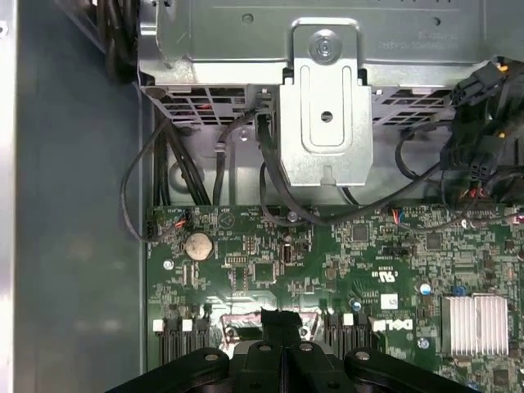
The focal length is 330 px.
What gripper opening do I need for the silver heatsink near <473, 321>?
47mm

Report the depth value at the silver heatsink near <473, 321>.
241mm

